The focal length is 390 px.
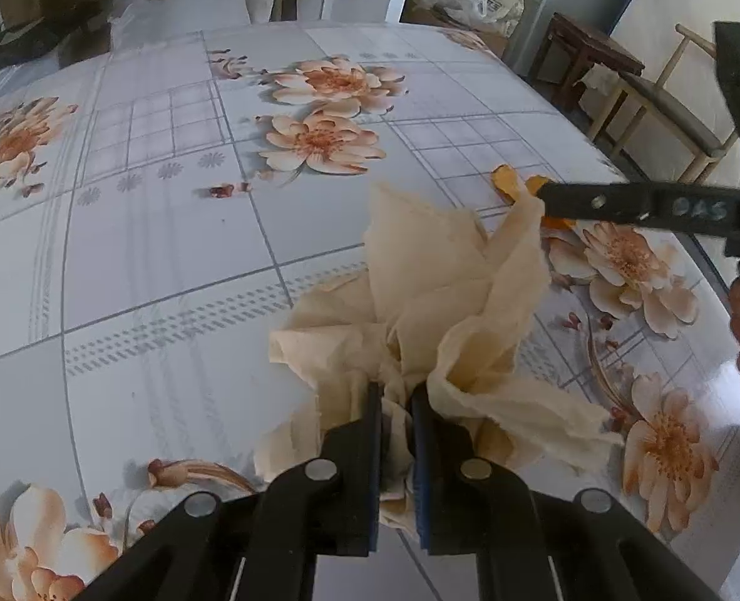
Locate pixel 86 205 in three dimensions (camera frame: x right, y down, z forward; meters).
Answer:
(-0.153, -0.051, 0.161)

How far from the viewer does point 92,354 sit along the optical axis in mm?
122

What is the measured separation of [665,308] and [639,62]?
1.45m

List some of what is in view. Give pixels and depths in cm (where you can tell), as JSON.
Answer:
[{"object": "crumpled cream paper napkin", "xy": [440, 290]}, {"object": "floral tablecloth", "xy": [139, 258], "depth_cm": 15.0}, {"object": "stool", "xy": [590, 52], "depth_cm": 97.9}, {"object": "wooden chair", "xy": [672, 114], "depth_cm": 78.4}, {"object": "peel", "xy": [506, 178], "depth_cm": 21.5}]

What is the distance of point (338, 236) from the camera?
0.571 feet

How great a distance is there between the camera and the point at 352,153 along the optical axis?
0.21 meters

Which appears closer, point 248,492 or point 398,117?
point 248,492

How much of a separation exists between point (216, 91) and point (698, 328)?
0.37 meters

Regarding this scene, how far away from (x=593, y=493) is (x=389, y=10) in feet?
2.57

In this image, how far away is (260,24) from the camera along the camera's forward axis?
32.1 cm

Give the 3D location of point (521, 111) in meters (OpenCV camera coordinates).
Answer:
(0.130, -0.166, 0.287)

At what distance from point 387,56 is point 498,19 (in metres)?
1.44

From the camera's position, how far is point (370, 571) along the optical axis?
3.96 inches

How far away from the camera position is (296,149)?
206 mm

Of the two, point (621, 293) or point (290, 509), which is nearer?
point (290, 509)

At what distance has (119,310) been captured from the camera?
0.14 meters

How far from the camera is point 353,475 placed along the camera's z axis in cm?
7.5

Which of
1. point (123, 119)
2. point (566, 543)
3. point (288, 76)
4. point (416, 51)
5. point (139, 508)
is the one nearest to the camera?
point (566, 543)
